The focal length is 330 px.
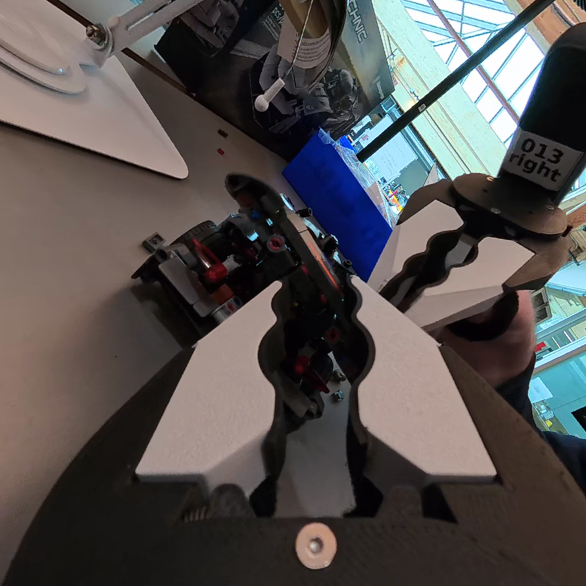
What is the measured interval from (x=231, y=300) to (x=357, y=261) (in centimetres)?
50.6

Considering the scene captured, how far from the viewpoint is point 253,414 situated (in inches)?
2.89

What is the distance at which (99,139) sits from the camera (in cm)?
24.2

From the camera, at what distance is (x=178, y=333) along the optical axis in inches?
7.61

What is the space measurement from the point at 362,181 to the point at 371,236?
100mm

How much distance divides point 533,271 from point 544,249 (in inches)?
0.97

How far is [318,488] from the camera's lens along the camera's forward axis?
0.20 m

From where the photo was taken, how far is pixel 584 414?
0.63 metres

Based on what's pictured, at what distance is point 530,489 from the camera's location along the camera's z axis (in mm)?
54

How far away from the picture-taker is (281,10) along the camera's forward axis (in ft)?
1.45

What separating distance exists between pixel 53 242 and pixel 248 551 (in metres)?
0.17

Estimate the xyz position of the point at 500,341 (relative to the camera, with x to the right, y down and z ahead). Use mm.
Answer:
(150, 35, 226)

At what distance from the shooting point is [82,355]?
0.14 meters

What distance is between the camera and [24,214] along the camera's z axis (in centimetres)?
16.6

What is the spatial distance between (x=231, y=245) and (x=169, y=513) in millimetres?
132

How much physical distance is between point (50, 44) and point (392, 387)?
0.31 metres

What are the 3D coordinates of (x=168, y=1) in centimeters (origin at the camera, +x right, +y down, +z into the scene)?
(-8.9, -21.3, 27.0)

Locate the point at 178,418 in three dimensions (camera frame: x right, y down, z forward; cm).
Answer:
(-2.5, 2.8, 7.4)
